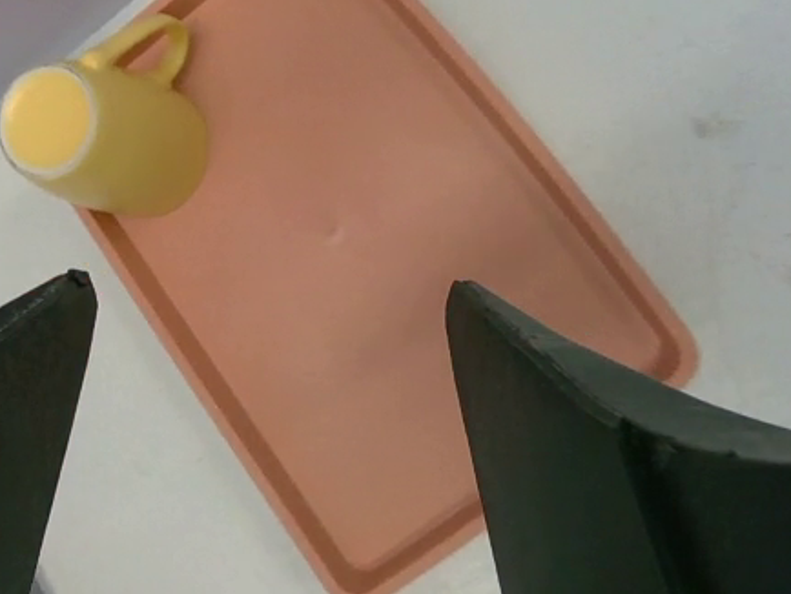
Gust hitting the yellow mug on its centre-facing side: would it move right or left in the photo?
Left
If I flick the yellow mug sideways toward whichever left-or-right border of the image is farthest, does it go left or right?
Right
